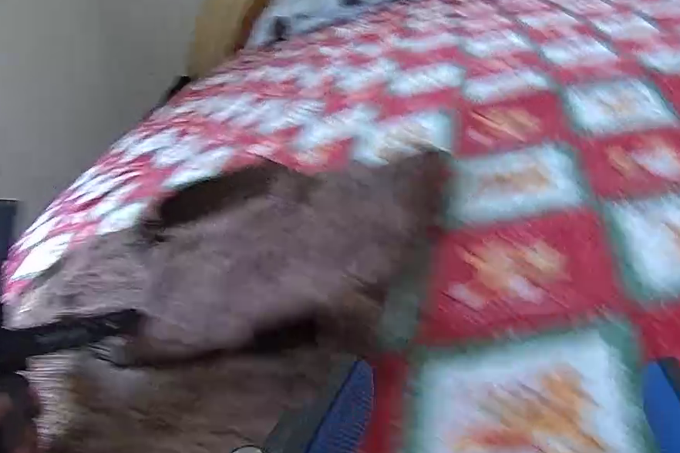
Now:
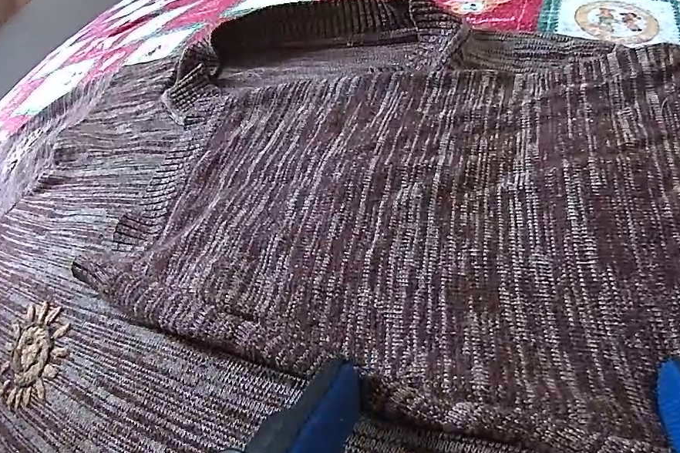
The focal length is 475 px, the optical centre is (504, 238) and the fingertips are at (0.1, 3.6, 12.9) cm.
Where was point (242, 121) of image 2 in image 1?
[184, 260]
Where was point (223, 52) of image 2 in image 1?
[169, 218]
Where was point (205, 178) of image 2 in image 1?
[167, 296]
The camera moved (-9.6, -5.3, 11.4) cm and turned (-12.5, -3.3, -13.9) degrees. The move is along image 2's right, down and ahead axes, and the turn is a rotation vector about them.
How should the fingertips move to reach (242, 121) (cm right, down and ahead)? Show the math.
In image 1: (184, 260)
Lens distortion: large, but it mostly cancels out here
Without the rotation = (184, 260) rotated by (12.5, 3.3, 13.9) degrees = (230, 83)
Shift in y = 83 - 121 = -38 px
Pixels from centre = 83 - 238 = -155 px
Depth = (focal length * move down - pixels from centre * move ahead) / shift = (475 * (-5.3) - (-155) * 11.4) / (-38) = (-2517.5 - (-1767)) / (-38) = -750.5 / (-38) = 19.8 cm
Right of the camera ≈ -12.6 cm
Down from the camera ≈ -5.6 cm
From the fingertips = (right, down, depth) - fingertips = (-12.6, -5.6, 19.8) - (0.1, 3.6, 12.9) = (-12.7, -9.2, 6.9) cm
Between the fingers? no
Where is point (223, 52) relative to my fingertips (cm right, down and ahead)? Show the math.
In image 1: (169, 218)
Lens distortion: too large to triangulate
Depth by eye ≈ 24.0 cm
Right of the camera ≈ -17.4 cm
Down from the camera ≈ -11.5 cm
From the fingertips = (right, down, depth) - fingertips = (-17.4, -11.5, 24.0) - (0.1, 3.6, 12.9) = (-17.5, -15.1, 11.1) cm
Between the fingers? no
